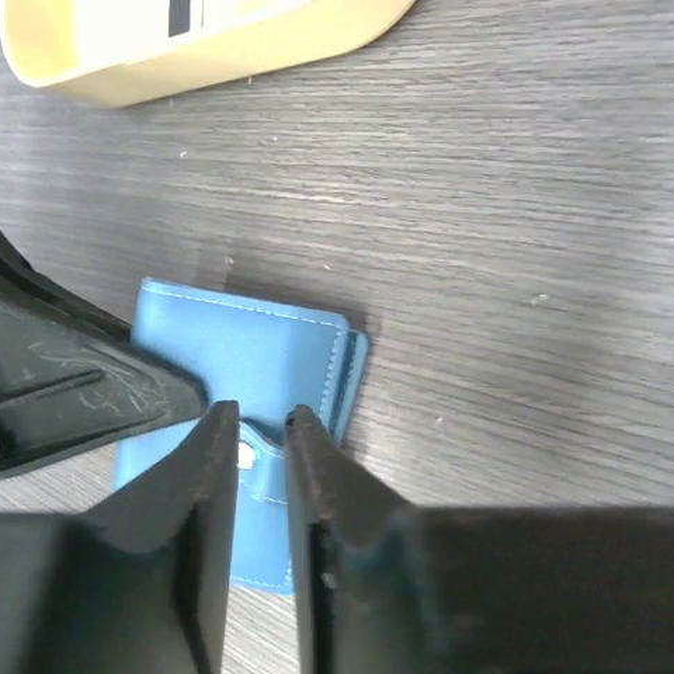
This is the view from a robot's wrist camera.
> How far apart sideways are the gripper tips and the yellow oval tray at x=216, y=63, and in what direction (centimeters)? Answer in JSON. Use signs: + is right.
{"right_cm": -1.6}
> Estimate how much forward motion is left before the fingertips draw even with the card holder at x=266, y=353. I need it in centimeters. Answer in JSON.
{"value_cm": 4.4}
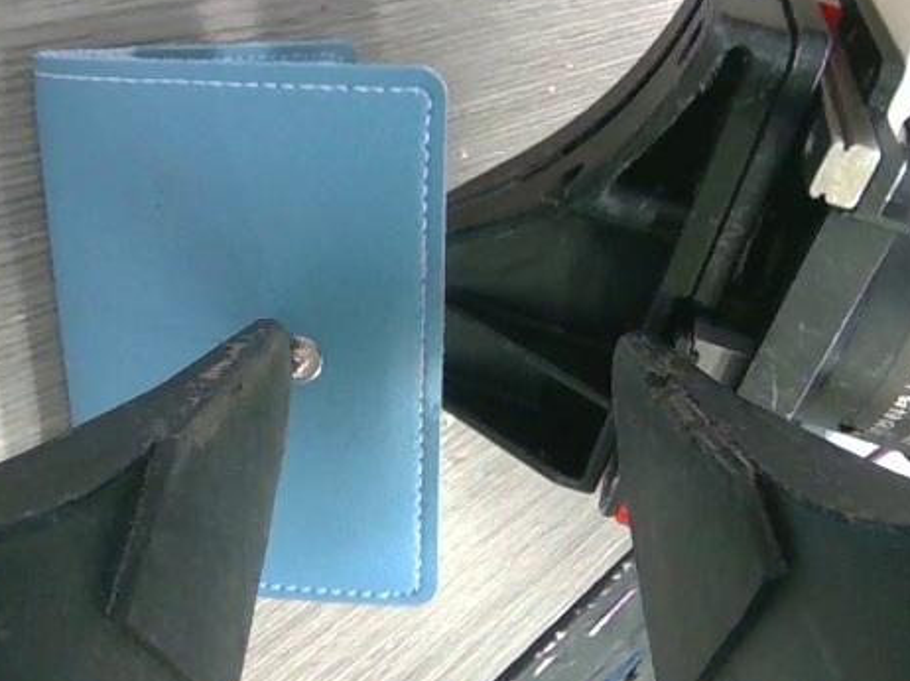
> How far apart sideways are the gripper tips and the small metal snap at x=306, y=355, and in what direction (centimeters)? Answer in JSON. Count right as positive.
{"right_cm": -2.6}
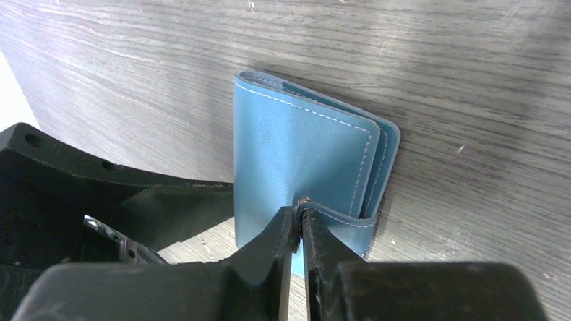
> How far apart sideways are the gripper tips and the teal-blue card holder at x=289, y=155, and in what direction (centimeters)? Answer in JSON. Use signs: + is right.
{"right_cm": -0.3}
